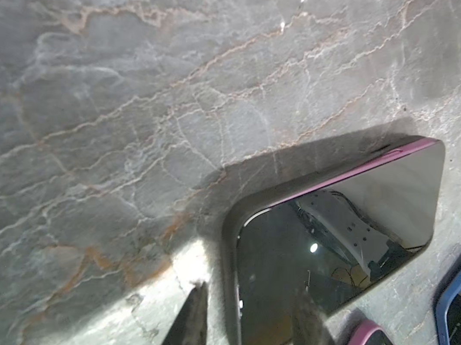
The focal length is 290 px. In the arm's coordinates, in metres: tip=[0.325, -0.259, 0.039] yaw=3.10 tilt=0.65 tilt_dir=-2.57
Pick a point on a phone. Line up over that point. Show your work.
Phone: at (323, 233)
Spot straight below the gripper: (209, 261)
Gap right in the picture ~ 0.052 m
Gap up in the picture ~ 0.003 m
Picture right, in the arm's axes = (cos(yaw), sin(yaw)) = (cos(3.10), sin(3.10)) = (-0.999, 0.042)
Picture up, in the arm's axes = (-sin(yaw), cos(yaw)) = (-0.042, -0.999)
Move = gap right * picture right + gap up * picture up = 0.052 * (-0.999, 0.042) + 0.003 * (-0.042, -0.999) = (-0.052, -0.001) m
Goal = tip + move = (0.325, -0.259) + (-0.052, -0.001) = (0.273, -0.260) m
Length of the move = sqrt((-0.052)**2 + (-0.001)**2) = 0.052 m
Lined up before the move (within 0.02 m)? 0.052 >= 0.02, so no
